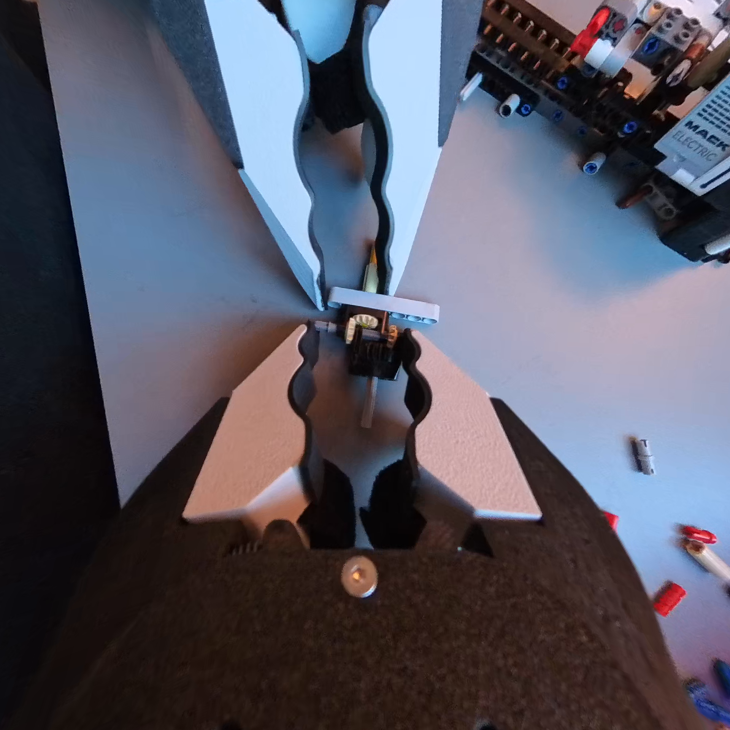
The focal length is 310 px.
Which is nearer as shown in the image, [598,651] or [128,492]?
[598,651]

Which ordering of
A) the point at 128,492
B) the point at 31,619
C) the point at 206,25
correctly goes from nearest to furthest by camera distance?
the point at 206,25 < the point at 31,619 < the point at 128,492

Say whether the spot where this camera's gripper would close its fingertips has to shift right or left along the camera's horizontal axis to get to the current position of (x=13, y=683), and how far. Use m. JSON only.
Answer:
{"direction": "left", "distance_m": 0.119}

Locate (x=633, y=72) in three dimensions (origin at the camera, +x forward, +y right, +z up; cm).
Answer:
(17.8, 15.6, 17.0)

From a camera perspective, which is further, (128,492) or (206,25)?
(128,492)

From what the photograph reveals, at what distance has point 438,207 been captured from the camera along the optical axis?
16.5 cm

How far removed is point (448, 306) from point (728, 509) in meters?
0.165

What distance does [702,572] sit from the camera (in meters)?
0.142

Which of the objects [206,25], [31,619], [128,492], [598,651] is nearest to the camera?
[598,651]

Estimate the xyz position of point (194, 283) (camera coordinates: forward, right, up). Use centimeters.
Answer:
(15.5, -8.6, 4.2)

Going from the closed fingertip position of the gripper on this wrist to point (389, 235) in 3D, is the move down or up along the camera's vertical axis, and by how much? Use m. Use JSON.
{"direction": "up", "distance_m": 0.039}

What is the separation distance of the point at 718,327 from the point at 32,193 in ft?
1.140

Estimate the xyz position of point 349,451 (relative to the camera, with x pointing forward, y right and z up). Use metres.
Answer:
(0.146, -0.007, -0.041)

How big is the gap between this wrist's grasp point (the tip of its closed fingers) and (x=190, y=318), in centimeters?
8.7

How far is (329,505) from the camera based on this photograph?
0.141 metres

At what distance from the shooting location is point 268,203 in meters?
0.115

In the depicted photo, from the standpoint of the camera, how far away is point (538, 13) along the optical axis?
6.24 inches

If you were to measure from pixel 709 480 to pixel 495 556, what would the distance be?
172 mm

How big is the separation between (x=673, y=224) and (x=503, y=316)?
10.9 centimetres

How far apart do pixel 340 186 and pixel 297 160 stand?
6.2 cm

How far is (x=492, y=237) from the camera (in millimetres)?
164

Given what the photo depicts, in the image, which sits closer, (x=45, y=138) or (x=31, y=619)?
(x=31, y=619)

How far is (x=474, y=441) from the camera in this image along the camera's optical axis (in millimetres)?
78

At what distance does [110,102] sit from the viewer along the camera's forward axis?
0.168 meters

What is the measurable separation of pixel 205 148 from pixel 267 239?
0.206 feet

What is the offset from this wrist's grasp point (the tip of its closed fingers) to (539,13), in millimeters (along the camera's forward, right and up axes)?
(6, 91, 167)

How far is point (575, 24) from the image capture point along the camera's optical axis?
184mm
